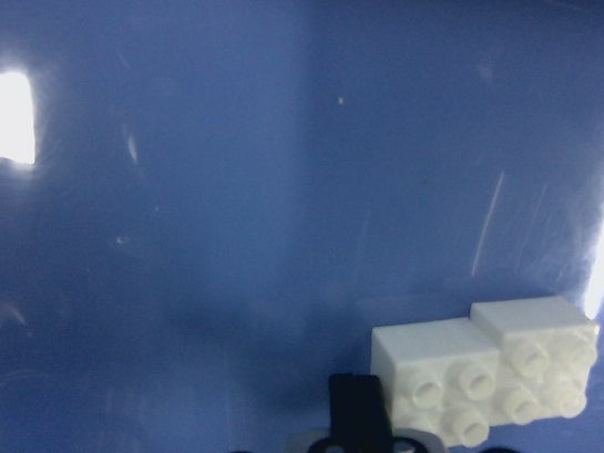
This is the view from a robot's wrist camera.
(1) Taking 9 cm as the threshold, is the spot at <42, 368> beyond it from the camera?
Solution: Yes.
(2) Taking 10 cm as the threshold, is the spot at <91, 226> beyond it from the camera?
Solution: Yes.
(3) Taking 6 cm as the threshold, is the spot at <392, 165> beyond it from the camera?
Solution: Yes.
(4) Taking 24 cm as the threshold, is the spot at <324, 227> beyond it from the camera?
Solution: No.
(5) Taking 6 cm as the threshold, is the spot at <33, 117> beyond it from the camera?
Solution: Yes.
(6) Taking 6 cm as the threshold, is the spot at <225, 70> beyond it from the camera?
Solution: Yes.
